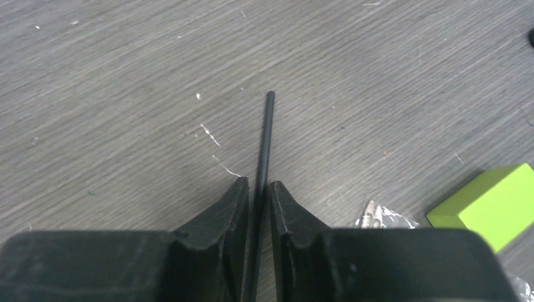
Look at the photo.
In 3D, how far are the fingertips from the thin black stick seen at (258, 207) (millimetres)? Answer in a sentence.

Measured from the fingertips, the thin black stick seen at (258, 207) is 11 millimetres away.

